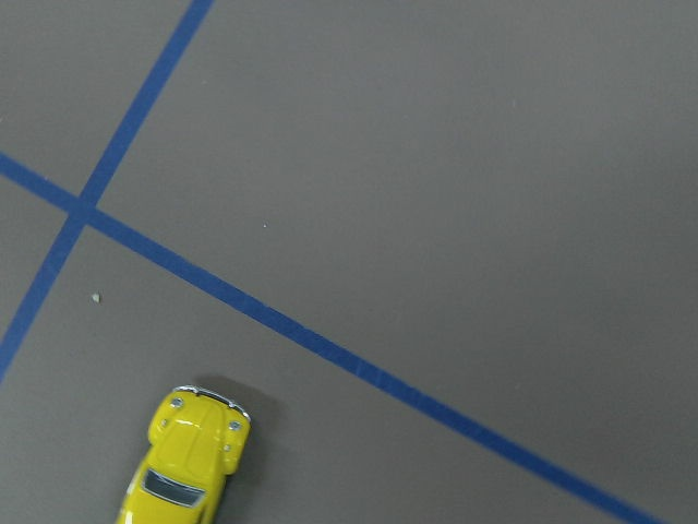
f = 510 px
[request] In this picture, how far from the camera is the spot at pixel x=501, y=255 in m?
[reply] 0.275 m
[request] Is the spot at pixel x=298, y=88 at less than 0.56 m from the camera? Reply YES or NO.
[reply] YES
[request] What is the depth value of the spot at pixel x=75, y=372 in m?
[reply] 0.271 m
[request] So how far is the spot at pixel x=75, y=372 from the spot at pixel x=298, y=88 in m?
[reply] 0.193 m
[request] How far apart are the spot at pixel x=146, y=445 and the spot at pixel x=449, y=216 in real space, point to point in m?
[reply] 0.205 m
[request] Determine whether the spot at pixel x=449, y=216 is located at a distance greater than 0.4 m from the camera. Reply YES or NO.
[reply] NO
